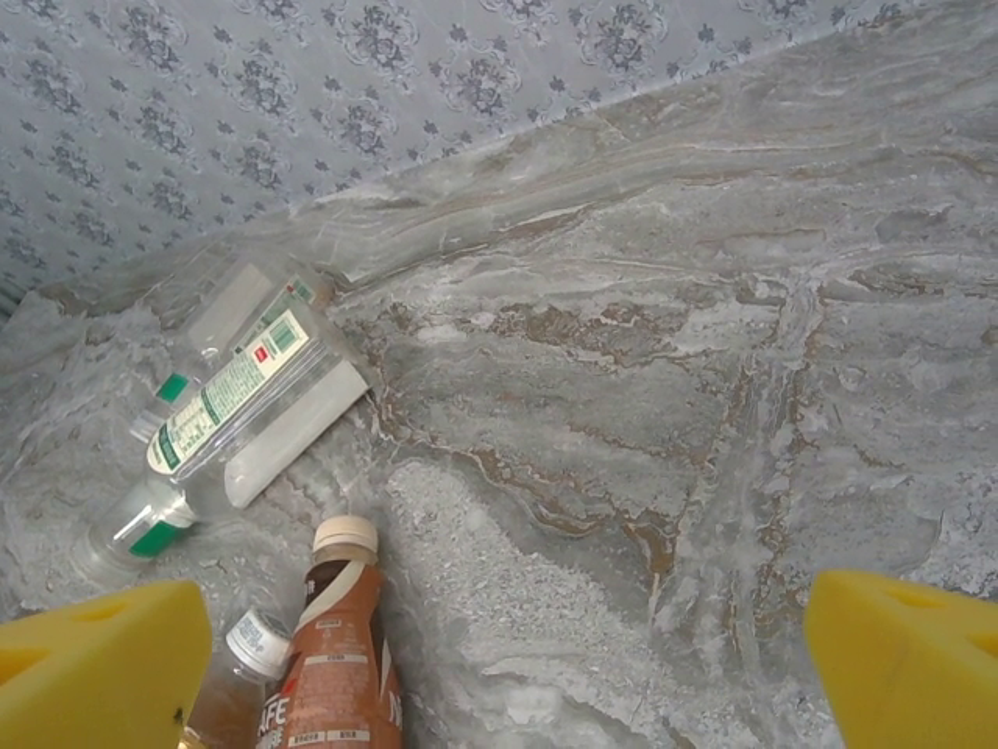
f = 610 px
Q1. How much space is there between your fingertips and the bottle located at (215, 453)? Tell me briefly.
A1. The bottle located at (215, 453) is 29.7 centimetres away.

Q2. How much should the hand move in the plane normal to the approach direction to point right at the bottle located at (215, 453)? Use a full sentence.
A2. It's 16.1 centimetres to the left and 11.4 centimetres down in the gripper's frame.

